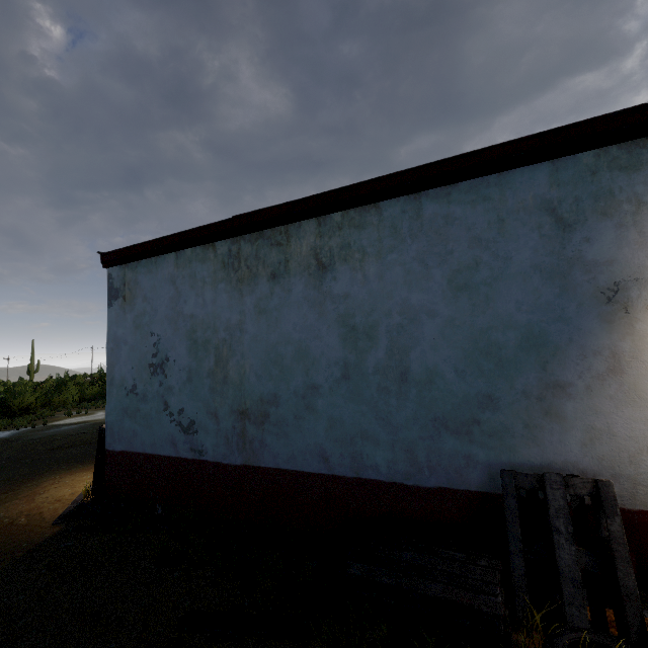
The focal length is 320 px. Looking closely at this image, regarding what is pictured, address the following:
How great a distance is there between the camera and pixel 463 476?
3254mm

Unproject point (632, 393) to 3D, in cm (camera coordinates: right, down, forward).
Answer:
(263, 59, 276)

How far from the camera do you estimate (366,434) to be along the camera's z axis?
3691 mm

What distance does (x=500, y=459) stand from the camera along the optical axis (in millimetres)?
3129

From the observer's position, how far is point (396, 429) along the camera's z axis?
355cm

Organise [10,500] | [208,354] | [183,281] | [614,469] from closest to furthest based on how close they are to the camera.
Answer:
[614,469] → [208,354] → [183,281] → [10,500]

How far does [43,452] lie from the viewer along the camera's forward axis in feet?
33.6

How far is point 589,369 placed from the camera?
114 inches

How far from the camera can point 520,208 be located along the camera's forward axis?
126 inches

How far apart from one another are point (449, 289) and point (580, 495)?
6.94ft

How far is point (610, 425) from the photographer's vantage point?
2807 millimetres

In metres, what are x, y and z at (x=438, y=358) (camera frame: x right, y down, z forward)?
(1.21, 0.37, 3.42)

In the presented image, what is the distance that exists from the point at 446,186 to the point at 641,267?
187 centimetres

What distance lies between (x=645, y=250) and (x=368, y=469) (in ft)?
10.9

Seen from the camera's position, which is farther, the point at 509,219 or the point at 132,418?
the point at 132,418

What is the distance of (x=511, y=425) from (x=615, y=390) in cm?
88

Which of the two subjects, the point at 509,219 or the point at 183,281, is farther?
the point at 183,281

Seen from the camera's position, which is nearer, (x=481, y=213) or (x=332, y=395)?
(x=481, y=213)

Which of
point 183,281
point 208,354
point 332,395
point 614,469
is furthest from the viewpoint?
point 183,281

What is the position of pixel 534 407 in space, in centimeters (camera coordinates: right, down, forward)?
(197, 79, 304)

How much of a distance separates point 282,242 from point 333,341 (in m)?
1.52

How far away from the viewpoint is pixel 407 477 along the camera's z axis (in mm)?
3475

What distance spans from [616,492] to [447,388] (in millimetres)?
1557
